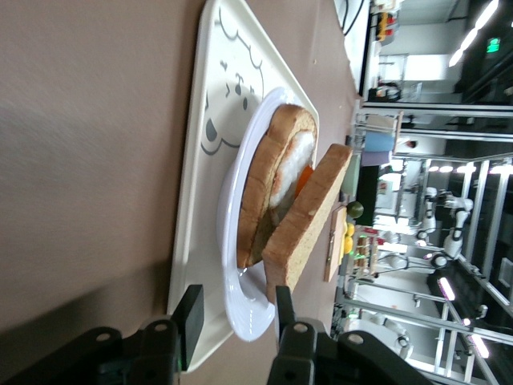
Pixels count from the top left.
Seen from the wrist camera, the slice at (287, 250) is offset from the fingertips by 1.2 inches right.
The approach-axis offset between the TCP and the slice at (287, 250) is 2.1 inches.
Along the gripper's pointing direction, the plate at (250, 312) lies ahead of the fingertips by 2.8 inches.
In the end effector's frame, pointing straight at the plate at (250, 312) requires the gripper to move down.
